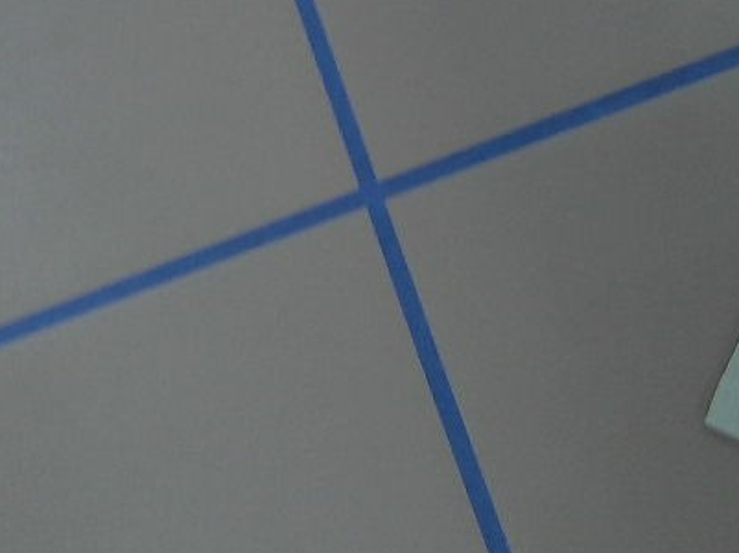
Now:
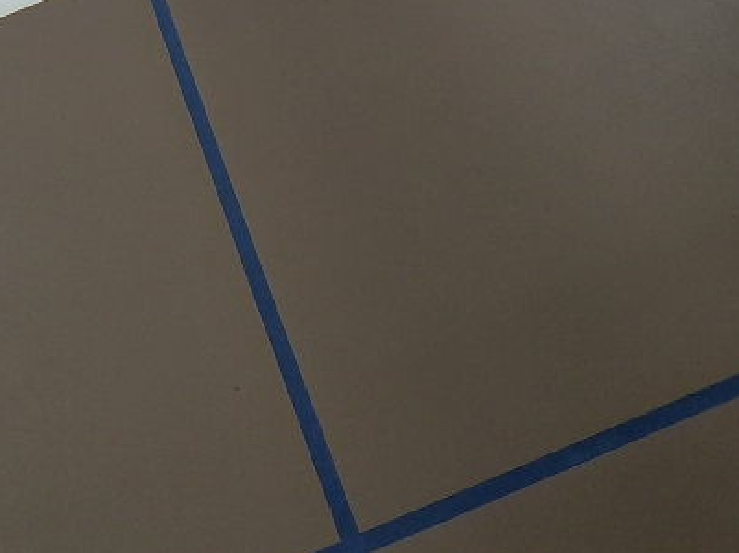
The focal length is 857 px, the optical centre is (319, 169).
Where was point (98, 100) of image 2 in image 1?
out of view
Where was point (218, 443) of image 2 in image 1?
[240, 94]
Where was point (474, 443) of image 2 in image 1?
[497, 97]
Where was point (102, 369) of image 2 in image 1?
[123, 23]
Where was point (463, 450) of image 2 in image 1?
[485, 104]
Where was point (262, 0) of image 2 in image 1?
out of view
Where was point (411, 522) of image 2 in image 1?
[429, 169]
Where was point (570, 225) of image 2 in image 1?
out of view
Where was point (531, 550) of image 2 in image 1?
[545, 196]
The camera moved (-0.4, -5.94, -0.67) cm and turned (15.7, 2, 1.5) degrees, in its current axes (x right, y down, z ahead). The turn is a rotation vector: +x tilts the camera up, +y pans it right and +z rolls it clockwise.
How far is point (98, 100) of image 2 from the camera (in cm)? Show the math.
In image 1: out of view, so can't triangulate
Depth ≈ 55.7 cm
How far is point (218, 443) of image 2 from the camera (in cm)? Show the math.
In image 1: (240, 94)
Lens distortion: small
Without the rotation = (240, 94) rotated by (-15.7, -2, -1.5) degrees = (209, 334)
Parallax in y = 334 - 443 = -109 px
Pixels from centre = 334 - 169 = 165 px
Depth = (focal length * move down - pixels from centre * move ahead) / parallax = (857 * (-5.94) - 165 * (-0.67)) / (-109) = (-5090.58 - (-110.55)) / (-109) = -4980.03 / (-109) = 45.7 cm
